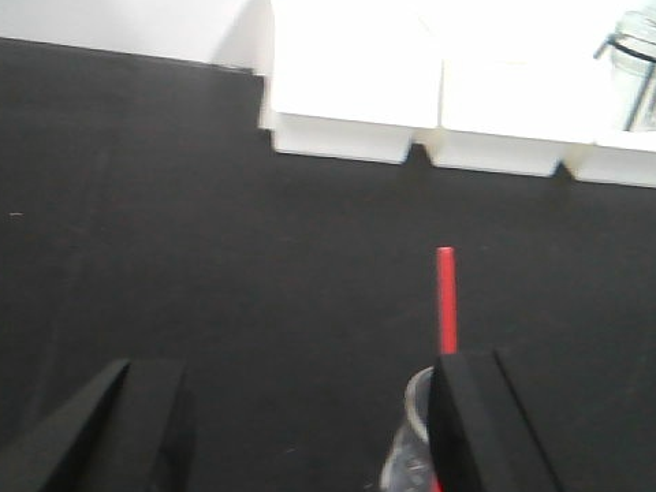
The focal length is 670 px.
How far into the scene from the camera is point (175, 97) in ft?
2.29

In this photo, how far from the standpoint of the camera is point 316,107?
60.2 centimetres

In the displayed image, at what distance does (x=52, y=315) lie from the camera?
420 millimetres

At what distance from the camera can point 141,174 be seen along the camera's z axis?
1.869 ft

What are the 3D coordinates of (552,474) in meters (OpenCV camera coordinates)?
(0.028, 0.028, 0.085)

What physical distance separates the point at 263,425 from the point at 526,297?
0.25 metres

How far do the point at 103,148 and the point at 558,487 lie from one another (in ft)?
1.87

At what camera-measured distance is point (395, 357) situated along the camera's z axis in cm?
44.7

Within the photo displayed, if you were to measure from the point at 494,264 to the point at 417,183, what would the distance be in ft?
0.41

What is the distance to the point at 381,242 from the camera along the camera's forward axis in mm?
554

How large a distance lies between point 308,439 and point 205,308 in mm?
119

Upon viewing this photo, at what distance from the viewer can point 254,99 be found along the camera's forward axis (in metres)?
0.73

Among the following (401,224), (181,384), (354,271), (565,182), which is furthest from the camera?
(565,182)

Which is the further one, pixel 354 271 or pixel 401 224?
pixel 401 224

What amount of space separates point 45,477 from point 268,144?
0.59 metres

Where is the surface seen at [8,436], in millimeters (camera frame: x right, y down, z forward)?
(-163, 97, 347)

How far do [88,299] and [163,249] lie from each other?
7.4 cm

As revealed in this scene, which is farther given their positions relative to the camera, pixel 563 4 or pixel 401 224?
pixel 563 4

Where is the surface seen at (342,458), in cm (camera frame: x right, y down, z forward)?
(0.8, 11.7, 37.6)

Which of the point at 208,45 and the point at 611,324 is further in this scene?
the point at 208,45

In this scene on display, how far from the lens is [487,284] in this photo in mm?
535

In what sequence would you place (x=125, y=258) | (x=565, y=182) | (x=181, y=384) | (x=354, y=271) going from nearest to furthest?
(x=181, y=384) → (x=125, y=258) → (x=354, y=271) → (x=565, y=182)

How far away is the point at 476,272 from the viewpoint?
544 mm
